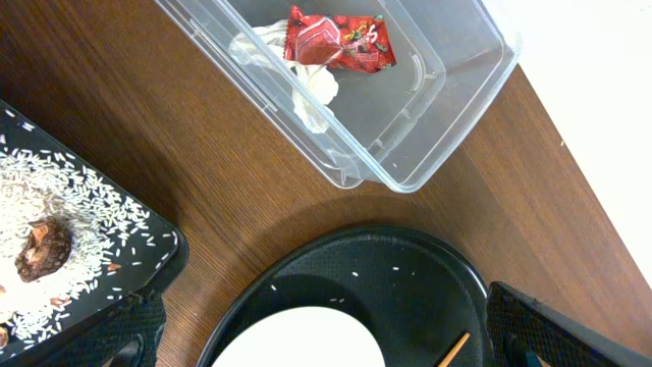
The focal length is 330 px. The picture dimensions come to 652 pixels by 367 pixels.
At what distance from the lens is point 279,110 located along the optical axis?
12.23 inches

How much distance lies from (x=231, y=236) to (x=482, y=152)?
1.034 feet

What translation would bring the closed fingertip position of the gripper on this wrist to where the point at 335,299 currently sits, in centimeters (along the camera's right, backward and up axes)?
(0.9, -24.3, -8.4)

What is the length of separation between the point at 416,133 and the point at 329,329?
0.214m

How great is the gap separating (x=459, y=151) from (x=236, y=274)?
290 mm

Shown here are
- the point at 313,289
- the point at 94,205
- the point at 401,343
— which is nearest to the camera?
the point at 94,205

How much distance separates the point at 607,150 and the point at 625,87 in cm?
10.1

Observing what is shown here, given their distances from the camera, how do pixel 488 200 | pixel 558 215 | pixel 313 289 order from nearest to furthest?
pixel 313 289 < pixel 488 200 < pixel 558 215

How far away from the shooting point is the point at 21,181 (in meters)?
0.241

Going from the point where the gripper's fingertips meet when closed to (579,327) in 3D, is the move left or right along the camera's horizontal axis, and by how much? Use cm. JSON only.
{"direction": "right", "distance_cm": 5.3}

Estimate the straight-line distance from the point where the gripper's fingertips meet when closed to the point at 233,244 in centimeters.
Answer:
22.6

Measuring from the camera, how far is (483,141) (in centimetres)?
41.4

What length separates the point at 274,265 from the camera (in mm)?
309

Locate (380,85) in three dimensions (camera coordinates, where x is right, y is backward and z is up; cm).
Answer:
(5.6, -35.3, 10.6)

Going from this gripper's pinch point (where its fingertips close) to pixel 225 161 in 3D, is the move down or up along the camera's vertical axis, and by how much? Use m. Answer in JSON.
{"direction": "up", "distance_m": 0.054}

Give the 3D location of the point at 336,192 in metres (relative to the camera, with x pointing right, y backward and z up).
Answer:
(0.009, -0.340, -0.008)

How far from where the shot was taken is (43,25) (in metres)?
0.248

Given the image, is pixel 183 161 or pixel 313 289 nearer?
pixel 183 161

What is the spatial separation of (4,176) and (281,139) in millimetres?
210

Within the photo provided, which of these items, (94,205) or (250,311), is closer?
(94,205)

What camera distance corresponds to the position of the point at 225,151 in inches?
11.76

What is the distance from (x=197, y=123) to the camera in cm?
28.9

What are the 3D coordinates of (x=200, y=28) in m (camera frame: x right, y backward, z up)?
(-0.110, -0.283, 0.135)

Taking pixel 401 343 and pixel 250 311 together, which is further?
pixel 401 343

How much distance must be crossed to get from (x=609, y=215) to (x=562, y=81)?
247mm

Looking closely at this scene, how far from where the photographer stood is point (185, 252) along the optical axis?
0.280m

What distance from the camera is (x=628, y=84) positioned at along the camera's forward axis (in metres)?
0.356
